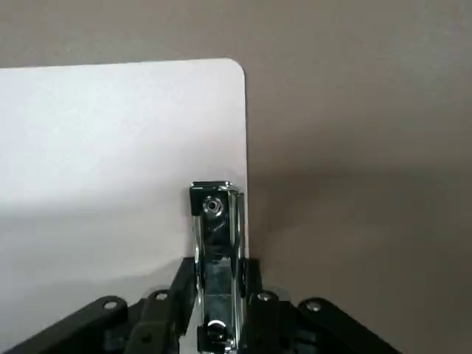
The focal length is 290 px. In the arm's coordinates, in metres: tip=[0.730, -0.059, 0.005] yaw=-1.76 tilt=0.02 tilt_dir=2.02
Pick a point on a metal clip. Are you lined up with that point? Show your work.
Metal clip: at (215, 251)
Where the gripper would land: (222, 273)
Error right in the picture ≈ -0.002 m
Error up in the picture ≈ 0.019 m
Picture right, in the arm's axes = (cos(yaw), sin(yaw)) = (cos(-1.76), sin(-1.76)) = (-0.188, -0.982)
Picture up, in the arm's axes = (-sin(yaw), cos(yaw)) = (0.982, -0.188)
Move = error right × picture right + error up × picture up = -0.002 × (-0.188, -0.982) + 0.019 × (0.982, -0.188) = (0.019, -0.002) m
Goal = tip + move = (0.730, -0.059) + (0.019, -0.002) = (0.749, -0.061) m
Distance to move = √(0.019² + (-0.002)²) = 0.019 m
Lined up (within 0.02 m)? 0.019 < 0.02, so yes
